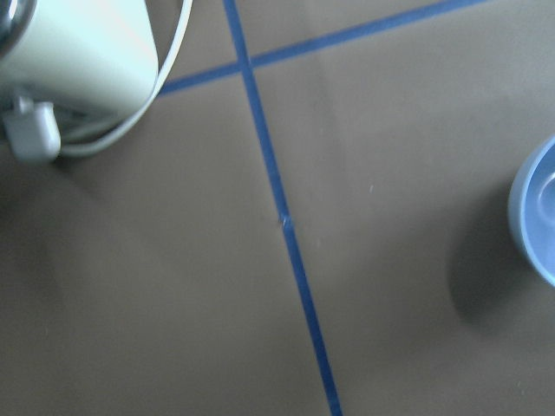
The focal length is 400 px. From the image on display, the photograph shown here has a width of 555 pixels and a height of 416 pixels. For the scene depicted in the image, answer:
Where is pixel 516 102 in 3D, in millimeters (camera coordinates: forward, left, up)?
(336, -199, 90)

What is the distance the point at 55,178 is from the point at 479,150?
0.37 m

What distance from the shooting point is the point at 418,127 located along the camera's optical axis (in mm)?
342

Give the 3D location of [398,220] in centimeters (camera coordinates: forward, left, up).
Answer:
(34.8, -10.4, -0.9)

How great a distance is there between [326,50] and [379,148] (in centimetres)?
9.4

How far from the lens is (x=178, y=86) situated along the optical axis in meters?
0.35

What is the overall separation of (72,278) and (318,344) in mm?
231

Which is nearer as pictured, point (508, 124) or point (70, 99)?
point (70, 99)

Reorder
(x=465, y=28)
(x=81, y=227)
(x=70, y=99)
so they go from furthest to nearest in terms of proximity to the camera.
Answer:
(x=81, y=227)
(x=465, y=28)
(x=70, y=99)

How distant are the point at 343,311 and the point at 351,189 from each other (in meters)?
0.11

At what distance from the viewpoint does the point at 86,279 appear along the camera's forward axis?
0.37 m

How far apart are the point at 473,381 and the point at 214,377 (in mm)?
231

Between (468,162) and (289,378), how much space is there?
24.5 centimetres

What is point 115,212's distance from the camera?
361 mm

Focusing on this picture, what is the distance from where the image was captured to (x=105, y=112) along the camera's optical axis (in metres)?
0.30

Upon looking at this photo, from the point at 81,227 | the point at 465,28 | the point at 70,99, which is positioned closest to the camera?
the point at 70,99

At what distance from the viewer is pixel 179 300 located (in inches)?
14.31

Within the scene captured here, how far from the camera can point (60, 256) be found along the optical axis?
1.202ft

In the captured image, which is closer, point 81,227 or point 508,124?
point 508,124

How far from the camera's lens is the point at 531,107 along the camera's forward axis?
335 mm

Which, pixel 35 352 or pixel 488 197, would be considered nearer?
pixel 488 197

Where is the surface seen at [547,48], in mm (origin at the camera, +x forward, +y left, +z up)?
(331, -223, 134)

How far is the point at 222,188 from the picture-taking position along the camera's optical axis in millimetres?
354
